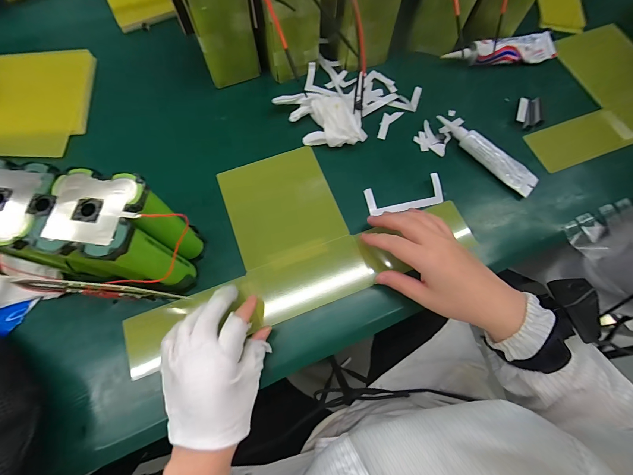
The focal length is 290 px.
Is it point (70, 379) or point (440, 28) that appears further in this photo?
point (440, 28)

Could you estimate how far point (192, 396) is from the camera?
241mm

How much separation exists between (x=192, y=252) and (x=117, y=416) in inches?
6.81

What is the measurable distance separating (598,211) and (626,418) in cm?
22.2

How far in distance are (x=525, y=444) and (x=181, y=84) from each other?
0.572 metres

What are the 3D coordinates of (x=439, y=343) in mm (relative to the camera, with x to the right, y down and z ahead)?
(200, 172, 465)

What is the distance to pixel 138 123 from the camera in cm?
40.1

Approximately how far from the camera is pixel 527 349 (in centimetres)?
25.4

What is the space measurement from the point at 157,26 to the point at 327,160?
359mm

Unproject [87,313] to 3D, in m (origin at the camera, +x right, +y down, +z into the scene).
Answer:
(-0.248, 0.083, 0.311)

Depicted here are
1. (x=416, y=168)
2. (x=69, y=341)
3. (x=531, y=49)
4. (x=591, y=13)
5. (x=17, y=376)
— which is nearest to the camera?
(x=17, y=376)

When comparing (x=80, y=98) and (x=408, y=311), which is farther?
(x=80, y=98)

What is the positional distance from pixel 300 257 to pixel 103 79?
38.8 centimetres

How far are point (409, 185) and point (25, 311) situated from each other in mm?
464

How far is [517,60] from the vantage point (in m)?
0.432

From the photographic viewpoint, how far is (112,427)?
0.278 metres

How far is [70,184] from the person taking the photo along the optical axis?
0.212 m

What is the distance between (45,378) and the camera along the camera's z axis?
0.275 metres

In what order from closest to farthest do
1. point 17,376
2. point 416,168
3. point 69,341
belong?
point 17,376, point 69,341, point 416,168

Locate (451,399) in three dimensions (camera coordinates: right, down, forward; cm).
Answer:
(20.0, 24.1, 42.5)

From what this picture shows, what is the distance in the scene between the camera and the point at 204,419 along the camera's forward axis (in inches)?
9.29

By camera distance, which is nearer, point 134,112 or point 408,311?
point 408,311

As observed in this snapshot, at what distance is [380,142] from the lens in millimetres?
398
